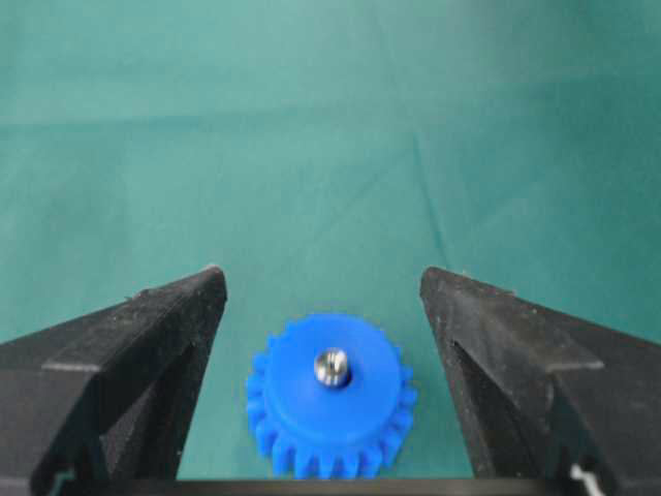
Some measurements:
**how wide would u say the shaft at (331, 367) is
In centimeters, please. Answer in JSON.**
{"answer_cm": 1.2}

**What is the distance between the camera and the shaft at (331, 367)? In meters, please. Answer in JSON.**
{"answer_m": 0.237}

